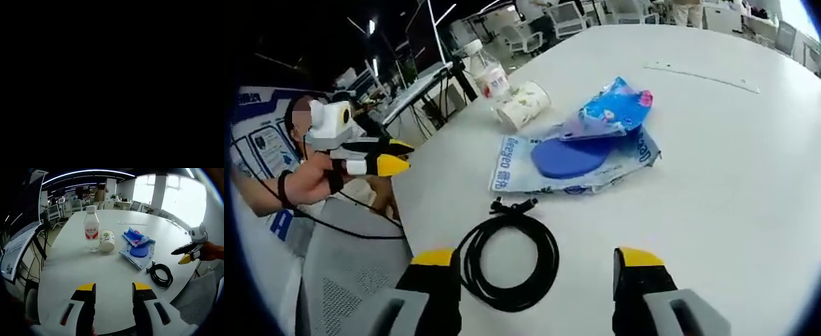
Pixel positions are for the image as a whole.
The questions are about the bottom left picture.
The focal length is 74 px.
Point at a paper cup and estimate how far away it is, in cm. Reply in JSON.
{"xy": [107, 240], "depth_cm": 26.7}
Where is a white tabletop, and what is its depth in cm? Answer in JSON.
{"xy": [115, 273], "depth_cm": 23.0}
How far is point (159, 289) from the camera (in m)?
0.18
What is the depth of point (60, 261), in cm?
23.4
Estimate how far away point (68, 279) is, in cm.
18.8
